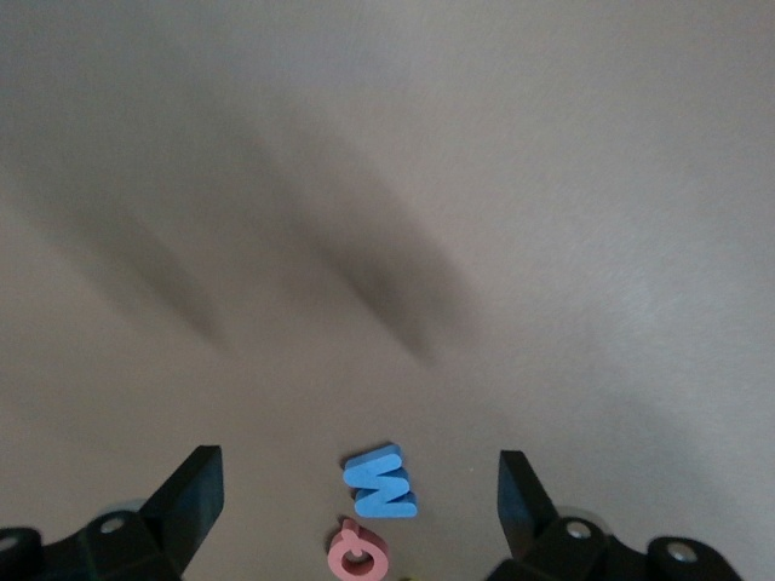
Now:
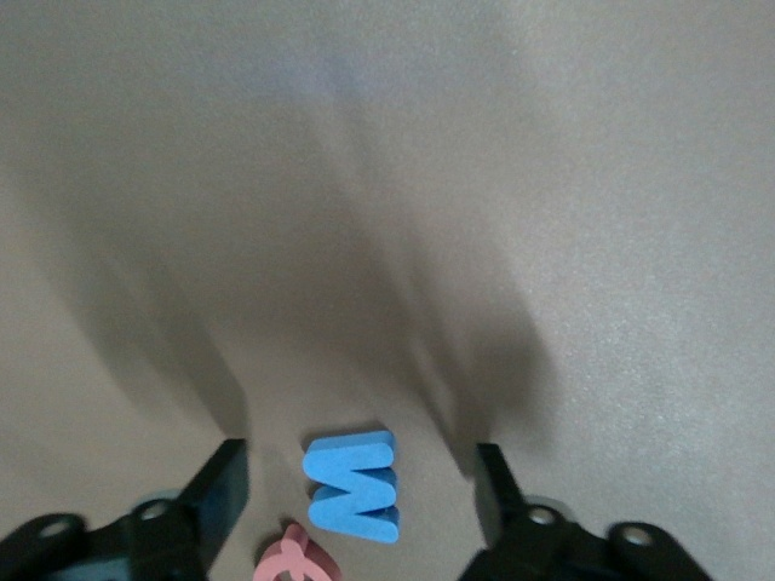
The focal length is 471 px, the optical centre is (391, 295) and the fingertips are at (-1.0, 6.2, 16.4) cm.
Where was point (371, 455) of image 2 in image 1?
[388, 462]
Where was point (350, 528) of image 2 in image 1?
[384, 513]
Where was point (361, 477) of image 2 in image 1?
[384, 478]
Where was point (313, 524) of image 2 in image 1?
[359, 516]
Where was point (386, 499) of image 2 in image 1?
[403, 488]
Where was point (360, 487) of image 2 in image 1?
[385, 485]
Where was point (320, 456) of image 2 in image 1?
[354, 471]
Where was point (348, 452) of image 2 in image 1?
[372, 463]
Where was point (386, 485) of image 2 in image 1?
[402, 480]
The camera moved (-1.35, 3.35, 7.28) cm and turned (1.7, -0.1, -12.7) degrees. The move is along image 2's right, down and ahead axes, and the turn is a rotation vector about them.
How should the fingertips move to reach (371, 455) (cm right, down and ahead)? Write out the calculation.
In image 1: (388, 462)
Lens distortion: small
Without the rotation = (388, 462) rotated by (-1.7, 0.1, 12.7) degrees = (350, 473)
Shift in x = 350 - 371 = -21 px
Pixels from centre = 350 - 391 = -41 px
Depth = (focal length × move right - pixels from centre × move ahead) / shift = (471 × (-1.35) - (-41) × 7.28) / (-21) = (-635.85 - (-298.48)) / (-21) = -337.37 / (-21) = 16.1 cm
Right of the camera = (x - centre x) × depth / focal length = (371 - 391) × 16.1 / 471 = -0.7 cm
Down from the camera = (y - centre y) × depth / focal length = (455 - 295) × 16.1 / 471 = 5.5 cm
From the fingertips = (right, down, depth) - fingertips = (-0.7, 5.5, 16.1) - (-1.0, 6.2, 16.4) = (0.3, -0.7, -0.3) cm
Between the fingers? yes
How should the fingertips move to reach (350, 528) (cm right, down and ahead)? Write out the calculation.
In image 1: (384, 513)
Lens distortion: small
Without the rotation = (384, 513) rotated by (-1.7, 0.1, 12.7) degrees = (335, 523)
Shift in x = 335 - 350 = -15 px
Pixels from centre = 335 - 391 = -56 px
Depth = (focal length × move right - pixels from centre × move ahead) / shift = (471 × (-1.35) - (-56) × 7.28) / (-15) = (-635.85 - (-407.68)) / (-15) = -228.17 / (-15) = 15.2 cm
Right of the camera = (x - centre x) × depth / focal length = (350 - 391) × 15.2 / 471 = -1.3 cm
Down from the camera = (y - centre y) × depth / focal length = (528 - 295) × 15.2 / 471 = 7.5 cm
From the fingertips = (right, down, depth) - fingertips = (-1.3, 7.5, 15.2) - (-1.0, 6.2, 16.4) = (-0.3, 1.3, -1.2) cm
Between the fingers? maybe
